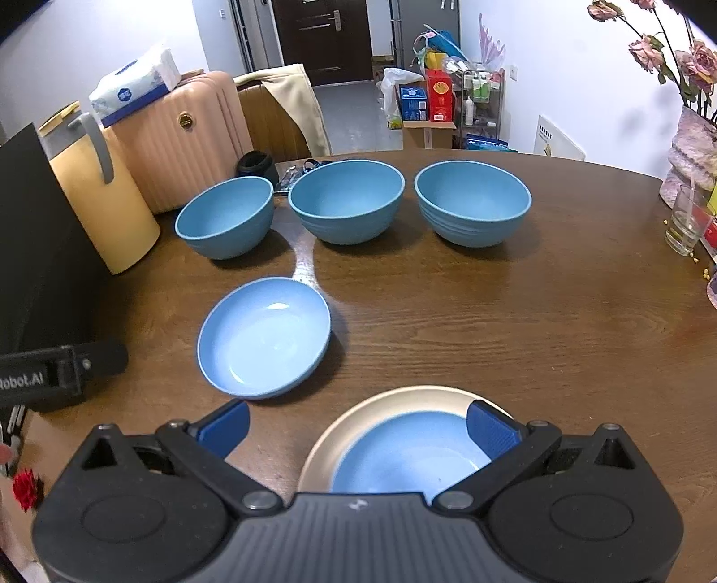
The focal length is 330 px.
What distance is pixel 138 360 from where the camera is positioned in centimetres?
36.8

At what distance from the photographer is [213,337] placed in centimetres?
34.9

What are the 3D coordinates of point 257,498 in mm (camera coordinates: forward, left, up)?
(56, 20, -33)

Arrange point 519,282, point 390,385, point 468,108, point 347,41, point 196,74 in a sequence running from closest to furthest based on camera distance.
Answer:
point 390,385, point 519,282, point 196,74, point 468,108, point 347,41

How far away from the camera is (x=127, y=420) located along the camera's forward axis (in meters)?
0.32

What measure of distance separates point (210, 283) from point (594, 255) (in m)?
0.56

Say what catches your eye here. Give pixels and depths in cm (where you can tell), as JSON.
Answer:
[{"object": "shallow blue plate", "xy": [264, 336], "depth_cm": 36.0}, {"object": "cream plate", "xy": [395, 403], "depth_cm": 28.1}, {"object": "glass", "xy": [685, 220]}]

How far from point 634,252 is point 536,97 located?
1.31 meters

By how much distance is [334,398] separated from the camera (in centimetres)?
31.7

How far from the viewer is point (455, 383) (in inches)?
12.28

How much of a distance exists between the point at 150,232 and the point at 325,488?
0.53 metres

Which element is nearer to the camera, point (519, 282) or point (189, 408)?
point (189, 408)

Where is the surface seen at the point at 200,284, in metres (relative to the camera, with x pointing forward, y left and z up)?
(0.437, 0.228, 0.057)

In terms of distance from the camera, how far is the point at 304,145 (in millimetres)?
722

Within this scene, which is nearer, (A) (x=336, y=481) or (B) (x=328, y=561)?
(B) (x=328, y=561)

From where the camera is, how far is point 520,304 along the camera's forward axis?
35.8 cm

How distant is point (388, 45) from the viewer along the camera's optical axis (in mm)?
3328

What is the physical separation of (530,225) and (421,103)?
1622 millimetres
